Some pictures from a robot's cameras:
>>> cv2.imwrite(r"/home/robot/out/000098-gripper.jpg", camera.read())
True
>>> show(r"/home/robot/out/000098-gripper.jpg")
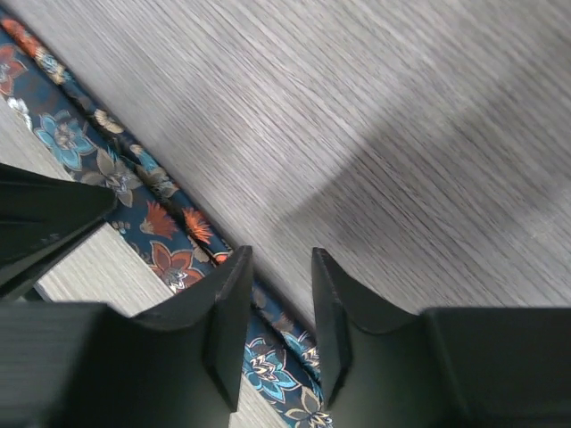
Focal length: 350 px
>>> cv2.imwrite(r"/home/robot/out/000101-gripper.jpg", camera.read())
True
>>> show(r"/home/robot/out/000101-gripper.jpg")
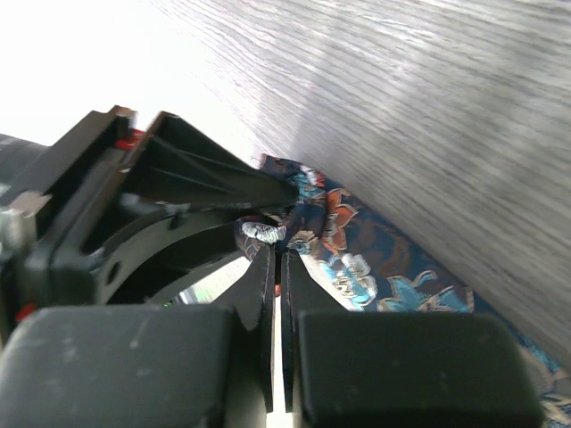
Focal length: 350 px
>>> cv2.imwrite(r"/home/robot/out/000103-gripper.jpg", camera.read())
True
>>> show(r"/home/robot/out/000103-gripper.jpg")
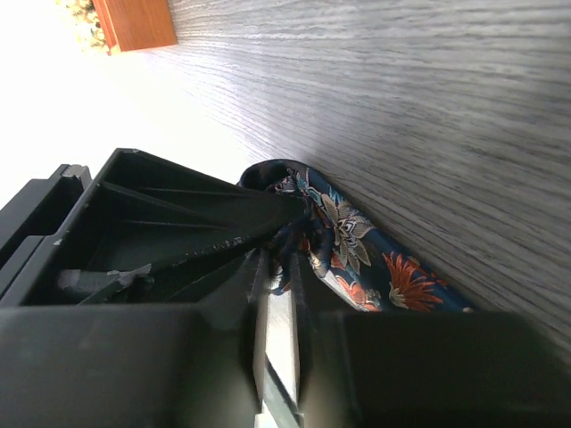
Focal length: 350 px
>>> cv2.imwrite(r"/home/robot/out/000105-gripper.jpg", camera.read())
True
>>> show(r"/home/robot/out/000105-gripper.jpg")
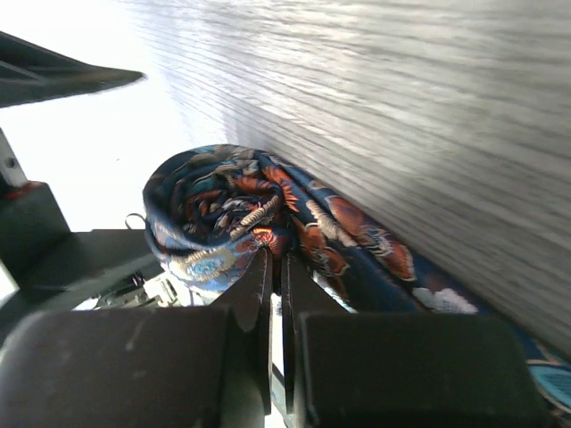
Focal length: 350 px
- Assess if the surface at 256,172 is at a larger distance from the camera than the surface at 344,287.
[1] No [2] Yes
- 2
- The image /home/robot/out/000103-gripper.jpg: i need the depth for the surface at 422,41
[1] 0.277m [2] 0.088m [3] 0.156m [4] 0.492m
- 2
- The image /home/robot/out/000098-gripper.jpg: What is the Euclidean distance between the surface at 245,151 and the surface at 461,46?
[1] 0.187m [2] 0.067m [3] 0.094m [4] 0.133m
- 3
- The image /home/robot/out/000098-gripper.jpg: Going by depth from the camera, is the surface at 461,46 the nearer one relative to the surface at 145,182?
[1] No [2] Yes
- 2
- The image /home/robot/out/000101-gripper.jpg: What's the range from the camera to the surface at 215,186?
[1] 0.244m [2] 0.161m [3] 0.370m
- 2
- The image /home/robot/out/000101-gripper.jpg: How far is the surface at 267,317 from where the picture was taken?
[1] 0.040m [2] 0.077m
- 2
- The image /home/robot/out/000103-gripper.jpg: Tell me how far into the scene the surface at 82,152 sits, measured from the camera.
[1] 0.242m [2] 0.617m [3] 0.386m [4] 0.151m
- 2
